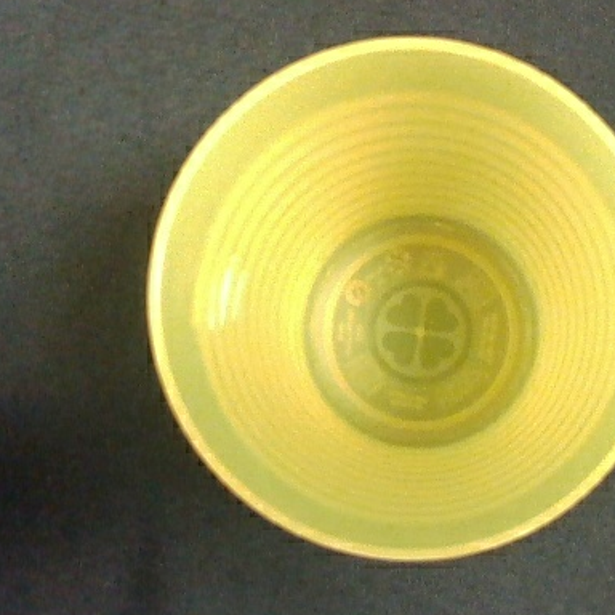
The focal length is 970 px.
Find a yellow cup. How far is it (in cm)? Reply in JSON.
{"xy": [409, 276], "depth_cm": 22.7}
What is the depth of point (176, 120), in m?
0.23
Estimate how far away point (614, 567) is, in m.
0.23
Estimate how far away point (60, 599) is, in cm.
22.9
